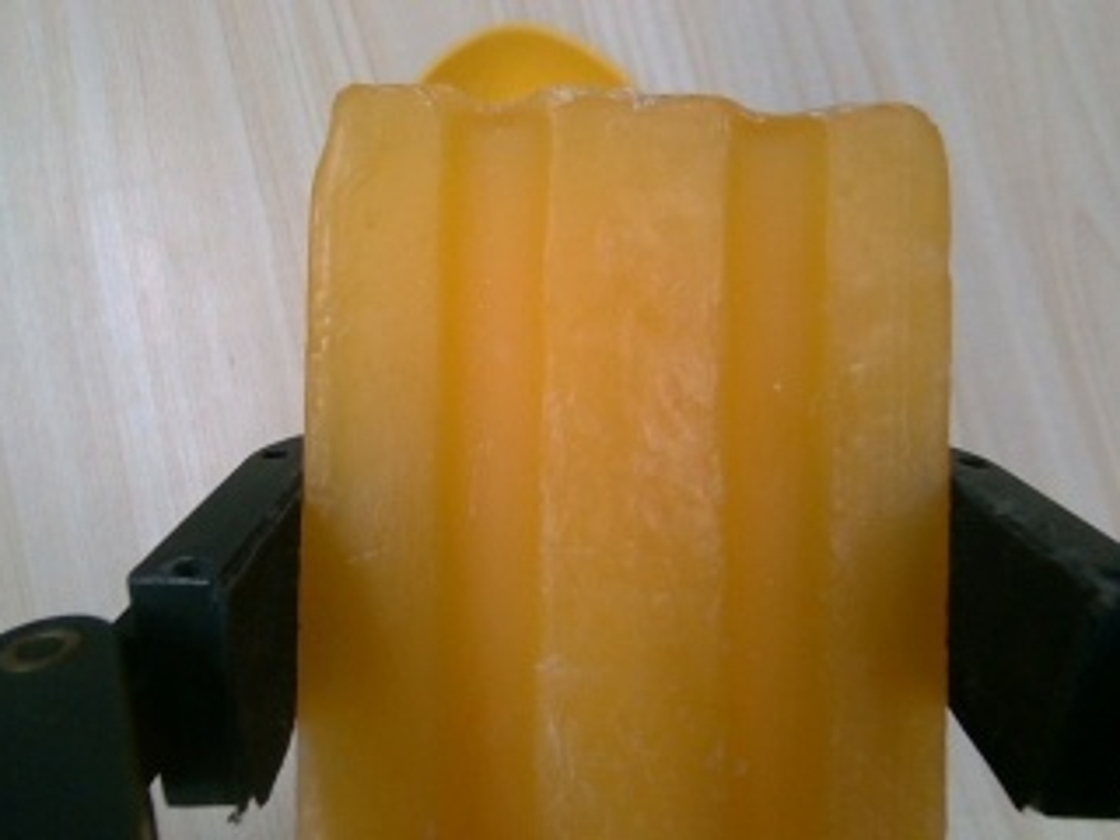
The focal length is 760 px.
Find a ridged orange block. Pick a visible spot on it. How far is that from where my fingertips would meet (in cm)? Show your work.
Where the fingertips would meet: at (594, 463), depth: about 11.2 cm
Ridged orange block: at (624, 491), depth: about 7.4 cm
Ahead = object depth - fingertip depth = 7.4 - 11.2 = -3.8 cm
Right of the fingertips: about 0.0 cm
Down from the fingertips: about 0.0 cm
Total distance = sqrt(ahead^2 + right^2 + down^2) = sqrt((-3.8)^2 + 0.0^2 + 0.0^2) = 3.8 cm
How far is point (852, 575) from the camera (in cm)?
7.4
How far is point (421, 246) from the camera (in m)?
0.076
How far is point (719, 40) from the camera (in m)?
0.226
